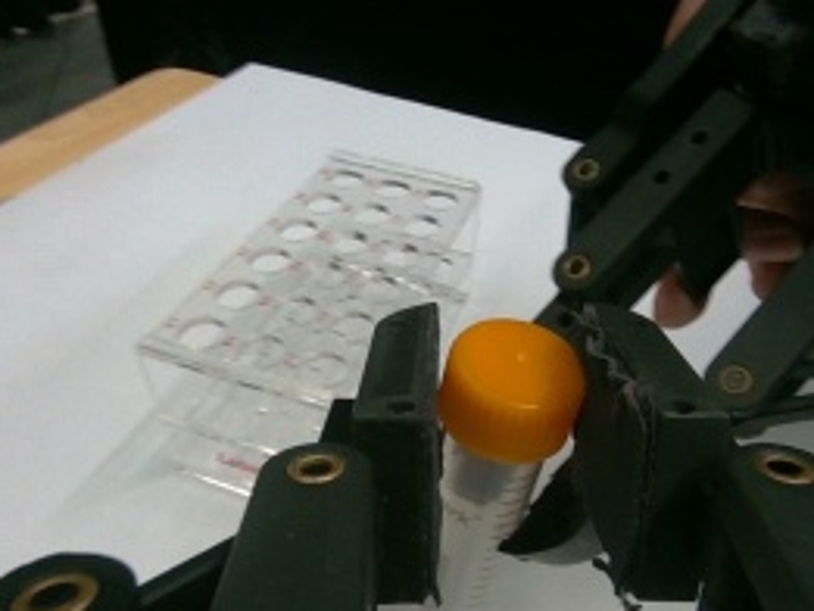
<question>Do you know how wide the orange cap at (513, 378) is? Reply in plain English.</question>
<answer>It measures about 17 millimeters.</answer>
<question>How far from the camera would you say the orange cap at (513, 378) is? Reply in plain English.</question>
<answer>Around 87 millimeters.</answer>
